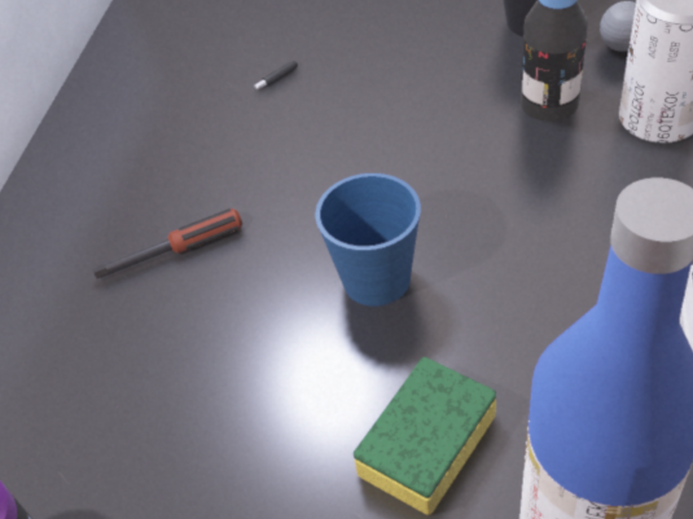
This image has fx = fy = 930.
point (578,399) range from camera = 38.0 cm
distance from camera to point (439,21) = 90.6 cm
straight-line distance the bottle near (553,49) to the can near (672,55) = 9.2 cm
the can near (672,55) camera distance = 69.7 cm
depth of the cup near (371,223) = 69.7 cm
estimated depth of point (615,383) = 36.6 cm
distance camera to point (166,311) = 70.6 cm
